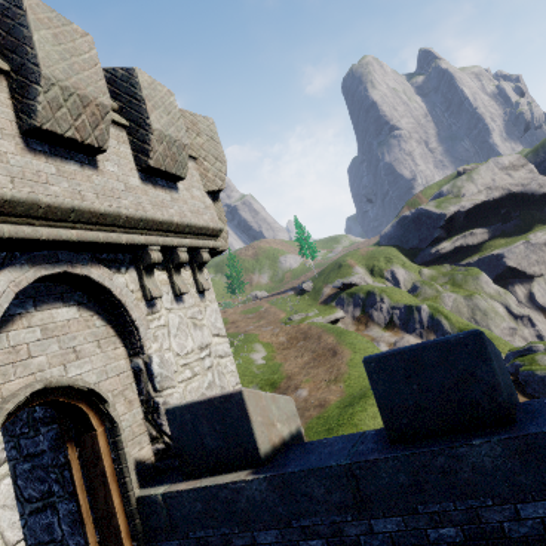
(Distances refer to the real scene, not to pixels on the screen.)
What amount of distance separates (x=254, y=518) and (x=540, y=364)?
1565 inches

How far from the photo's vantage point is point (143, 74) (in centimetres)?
811

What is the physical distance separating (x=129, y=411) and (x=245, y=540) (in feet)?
8.09

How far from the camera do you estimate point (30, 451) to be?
10213 mm

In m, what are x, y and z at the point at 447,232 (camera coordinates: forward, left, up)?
(70.92, -26.47, 6.44)

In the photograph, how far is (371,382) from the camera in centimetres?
553

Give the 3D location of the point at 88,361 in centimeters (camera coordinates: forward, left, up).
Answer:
(689, 257, -119)

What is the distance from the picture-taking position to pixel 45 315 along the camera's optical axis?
6417mm

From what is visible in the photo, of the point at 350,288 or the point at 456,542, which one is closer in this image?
the point at 456,542

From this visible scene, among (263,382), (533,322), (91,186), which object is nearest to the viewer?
(91,186)

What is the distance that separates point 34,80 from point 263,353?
47.4m

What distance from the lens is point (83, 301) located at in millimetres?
7106

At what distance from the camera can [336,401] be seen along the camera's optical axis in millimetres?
35956

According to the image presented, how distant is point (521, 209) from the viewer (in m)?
74.3

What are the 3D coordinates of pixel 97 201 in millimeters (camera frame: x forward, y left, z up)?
(6702, 2474, 1045)

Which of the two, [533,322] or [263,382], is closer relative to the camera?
[263,382]

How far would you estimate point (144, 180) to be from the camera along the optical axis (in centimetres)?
816

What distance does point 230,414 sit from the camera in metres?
6.40

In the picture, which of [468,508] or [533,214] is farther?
[533,214]

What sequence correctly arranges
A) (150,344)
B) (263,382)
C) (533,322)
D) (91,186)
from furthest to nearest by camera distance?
(533,322) > (263,382) > (150,344) > (91,186)

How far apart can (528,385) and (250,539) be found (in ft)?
128

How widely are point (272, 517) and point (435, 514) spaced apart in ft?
6.24

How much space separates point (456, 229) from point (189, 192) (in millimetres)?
68464
